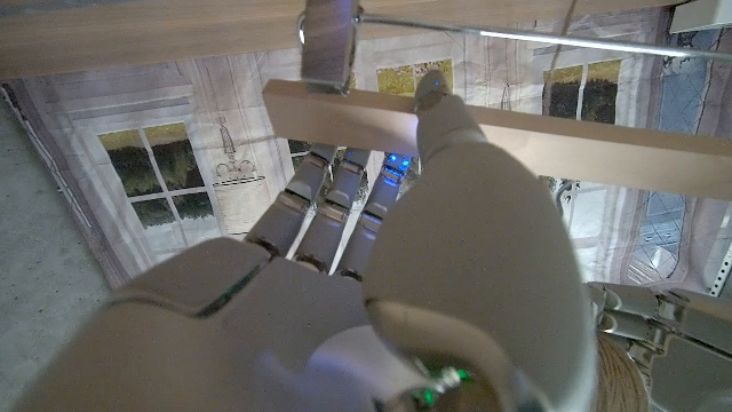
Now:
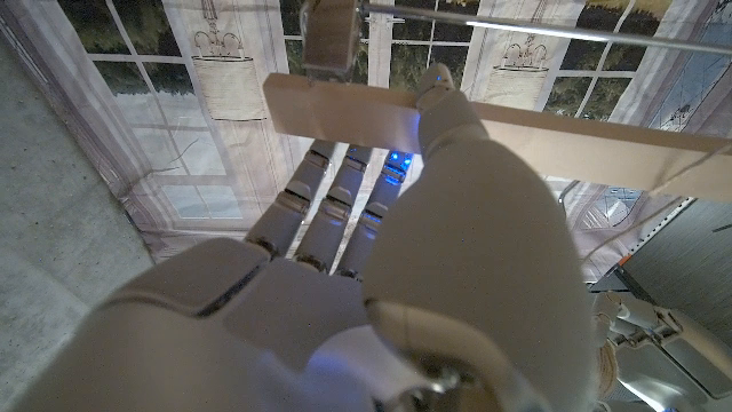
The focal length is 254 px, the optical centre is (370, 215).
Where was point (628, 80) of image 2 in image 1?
hidden
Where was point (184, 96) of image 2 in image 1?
[205, 218]
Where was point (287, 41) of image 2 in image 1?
[294, 158]
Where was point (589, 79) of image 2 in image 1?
hidden
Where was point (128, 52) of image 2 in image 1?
[161, 190]
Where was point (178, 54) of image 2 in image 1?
[202, 184]
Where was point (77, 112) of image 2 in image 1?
[110, 249]
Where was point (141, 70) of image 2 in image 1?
[169, 203]
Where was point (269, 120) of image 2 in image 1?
hidden
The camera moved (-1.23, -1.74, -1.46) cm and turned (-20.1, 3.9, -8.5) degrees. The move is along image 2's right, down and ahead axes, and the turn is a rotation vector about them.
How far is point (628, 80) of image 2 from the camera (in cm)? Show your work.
Match in image 1: hidden, so can't triangulate
Depth by eye ~ 52.4 cm
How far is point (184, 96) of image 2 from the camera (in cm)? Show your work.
Match in image 1: (205, 218)
Lens distortion: small, but non-square pixels can throw off triangulation
Depth by eye ~ 51.0 cm
